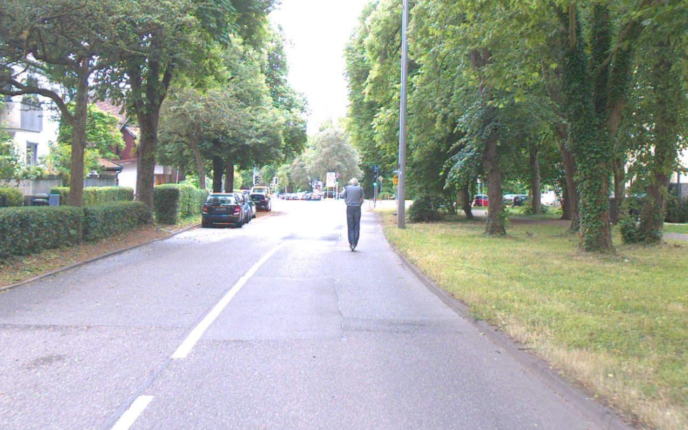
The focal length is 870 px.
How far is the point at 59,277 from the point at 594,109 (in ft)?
39.0

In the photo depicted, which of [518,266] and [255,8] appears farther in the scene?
[255,8]

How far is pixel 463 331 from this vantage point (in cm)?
1016

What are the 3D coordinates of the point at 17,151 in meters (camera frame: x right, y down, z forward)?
(-14.30, -2.66, 37.85)

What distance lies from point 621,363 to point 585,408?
3.65 ft

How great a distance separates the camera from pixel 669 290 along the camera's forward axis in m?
13.7

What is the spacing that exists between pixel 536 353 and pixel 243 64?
51340mm

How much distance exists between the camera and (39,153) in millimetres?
41367

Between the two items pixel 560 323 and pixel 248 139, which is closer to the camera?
pixel 560 323

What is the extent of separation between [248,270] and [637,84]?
11.7 m

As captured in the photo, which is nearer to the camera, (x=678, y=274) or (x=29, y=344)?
(x=29, y=344)

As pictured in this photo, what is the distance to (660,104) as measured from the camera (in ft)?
74.0

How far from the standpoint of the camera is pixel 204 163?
55.6 metres

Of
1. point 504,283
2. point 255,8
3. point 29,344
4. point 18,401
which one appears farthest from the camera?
point 255,8

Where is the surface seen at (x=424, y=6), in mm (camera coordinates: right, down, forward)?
(2927, -7304, 31878)

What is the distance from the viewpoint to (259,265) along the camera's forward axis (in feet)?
60.2

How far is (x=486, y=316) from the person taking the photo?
1054 cm

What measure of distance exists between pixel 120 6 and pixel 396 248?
33.5ft

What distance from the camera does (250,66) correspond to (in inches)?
2378

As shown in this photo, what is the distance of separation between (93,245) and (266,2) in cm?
1299

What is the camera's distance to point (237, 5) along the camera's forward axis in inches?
1265

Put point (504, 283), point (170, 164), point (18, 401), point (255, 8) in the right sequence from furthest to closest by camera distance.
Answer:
1. point (170, 164)
2. point (255, 8)
3. point (504, 283)
4. point (18, 401)

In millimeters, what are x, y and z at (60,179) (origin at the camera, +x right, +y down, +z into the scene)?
(-12366, -1481, 37711)
